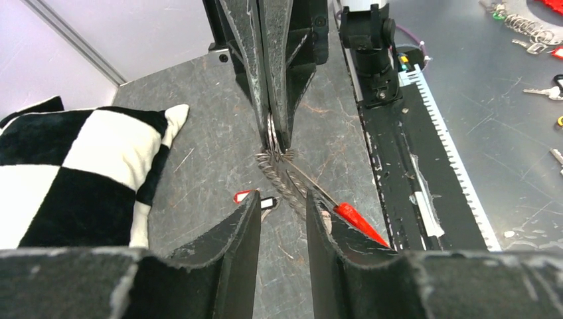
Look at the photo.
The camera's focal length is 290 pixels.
Q1. Which of the spot at pixel (407, 193) or the point located at (267, 201) is the shorter distance from the camera?
A1. spot at pixel (407, 193)

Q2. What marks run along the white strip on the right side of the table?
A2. The white strip has a row of small, evenly spaced dark marks along it.

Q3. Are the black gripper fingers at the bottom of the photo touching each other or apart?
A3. The black gripper fingers at the bottom are apart, with a gap between them.

Q4. I want the one farther from the camera, the spot at pixel (314, 131) or the spot at pixel (135, 26).
A4. spot at pixel (135, 26)

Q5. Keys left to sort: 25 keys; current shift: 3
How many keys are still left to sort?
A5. 25 keys

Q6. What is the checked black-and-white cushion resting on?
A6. The grey tabletop

